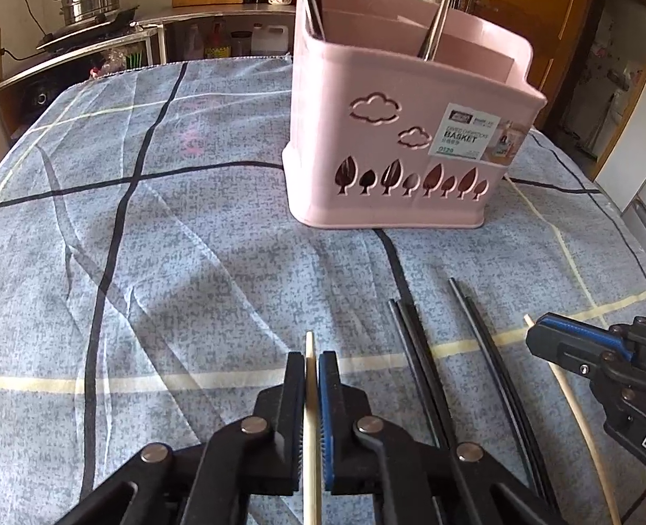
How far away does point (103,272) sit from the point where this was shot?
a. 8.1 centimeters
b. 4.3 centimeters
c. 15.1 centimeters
c. 15.1 centimeters
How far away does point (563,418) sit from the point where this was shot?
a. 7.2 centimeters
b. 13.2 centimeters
b. 13.2 centimeters
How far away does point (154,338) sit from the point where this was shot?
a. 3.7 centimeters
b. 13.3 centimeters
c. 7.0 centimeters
b. 13.3 centimeters
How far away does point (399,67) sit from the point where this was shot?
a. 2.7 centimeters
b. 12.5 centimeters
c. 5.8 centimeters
b. 12.5 centimeters
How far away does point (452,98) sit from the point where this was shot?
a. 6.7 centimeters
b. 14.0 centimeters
b. 14.0 centimeters
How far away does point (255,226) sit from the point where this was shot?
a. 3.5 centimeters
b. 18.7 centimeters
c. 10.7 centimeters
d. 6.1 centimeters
b. 18.7 centimeters
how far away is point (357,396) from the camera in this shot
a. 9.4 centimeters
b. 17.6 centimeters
a. 9.4 centimeters
